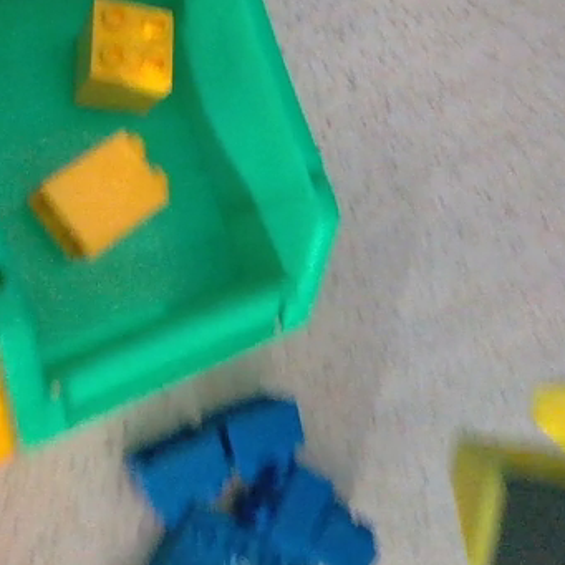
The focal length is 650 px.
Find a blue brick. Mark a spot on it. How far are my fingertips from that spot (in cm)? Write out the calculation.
Where the fingertips would meet: pixel (290, 438), depth ≈ 9.3 cm
Blue brick: pixel (184, 471), depth ≈ 24.0 cm
Ahead = object depth - fingertip depth = 24.0 - 9.3 = 14.7 cm
Right of the fingertips ≈ -3.7 cm
Down from the fingertips ≈ 6.7 cm
Distance = √(ahead² + right² + down²) = √(14.7² + (-3.7)² + 6.7²) = 16.6 cm
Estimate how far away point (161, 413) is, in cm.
27.1
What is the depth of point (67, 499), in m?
0.249
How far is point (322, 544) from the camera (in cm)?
26.0
